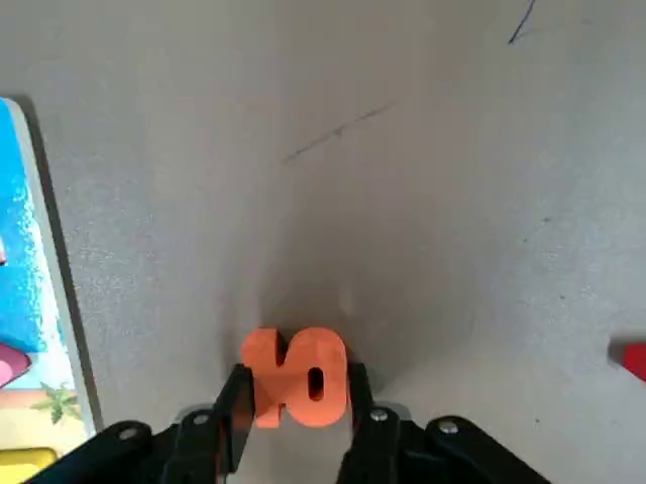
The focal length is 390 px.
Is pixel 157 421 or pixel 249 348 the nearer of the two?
pixel 249 348

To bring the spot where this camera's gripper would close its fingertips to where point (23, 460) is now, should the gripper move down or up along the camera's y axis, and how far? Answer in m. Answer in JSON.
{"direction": "down", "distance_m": 0.036}

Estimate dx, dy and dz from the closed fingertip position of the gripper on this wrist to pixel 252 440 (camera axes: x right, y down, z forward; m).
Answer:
(-0.022, 0.029, 0.010)

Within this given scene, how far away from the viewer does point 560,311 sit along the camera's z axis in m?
0.154

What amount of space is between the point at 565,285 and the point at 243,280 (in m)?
0.125

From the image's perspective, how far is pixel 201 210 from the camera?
5.71 inches

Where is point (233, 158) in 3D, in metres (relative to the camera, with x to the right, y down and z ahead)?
(-0.033, -0.031, 0.141)

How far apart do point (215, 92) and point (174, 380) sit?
115mm

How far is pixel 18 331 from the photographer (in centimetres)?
15.0

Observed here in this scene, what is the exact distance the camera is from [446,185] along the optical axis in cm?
14.3

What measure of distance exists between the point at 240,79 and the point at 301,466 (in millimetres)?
159

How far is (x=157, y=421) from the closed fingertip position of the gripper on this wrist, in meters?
0.066

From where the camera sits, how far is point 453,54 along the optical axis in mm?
134

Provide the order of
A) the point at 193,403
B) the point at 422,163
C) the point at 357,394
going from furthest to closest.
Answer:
the point at 193,403 → the point at 422,163 → the point at 357,394

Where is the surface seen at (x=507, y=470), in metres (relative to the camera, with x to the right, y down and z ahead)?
(0.040, 0.050, 0.085)

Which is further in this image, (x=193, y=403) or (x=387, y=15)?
(x=193, y=403)

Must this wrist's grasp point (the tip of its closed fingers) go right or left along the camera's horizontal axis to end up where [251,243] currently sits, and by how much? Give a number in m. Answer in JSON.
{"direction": "left", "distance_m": 0.019}

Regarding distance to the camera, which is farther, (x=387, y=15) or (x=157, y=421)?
(x=157, y=421)

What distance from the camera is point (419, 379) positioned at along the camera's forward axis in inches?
6.29

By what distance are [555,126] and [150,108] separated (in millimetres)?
144

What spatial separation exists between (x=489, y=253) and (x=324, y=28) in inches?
3.96

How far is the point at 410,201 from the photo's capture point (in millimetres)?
144

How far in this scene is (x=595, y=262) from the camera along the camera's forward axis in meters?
0.149

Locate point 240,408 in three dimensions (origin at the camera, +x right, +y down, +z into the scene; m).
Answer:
(-0.027, 0.053, 0.125)

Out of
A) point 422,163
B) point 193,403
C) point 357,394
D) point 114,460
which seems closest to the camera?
point 114,460

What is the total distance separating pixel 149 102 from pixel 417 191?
0.101 m

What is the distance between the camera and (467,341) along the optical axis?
15.6 cm
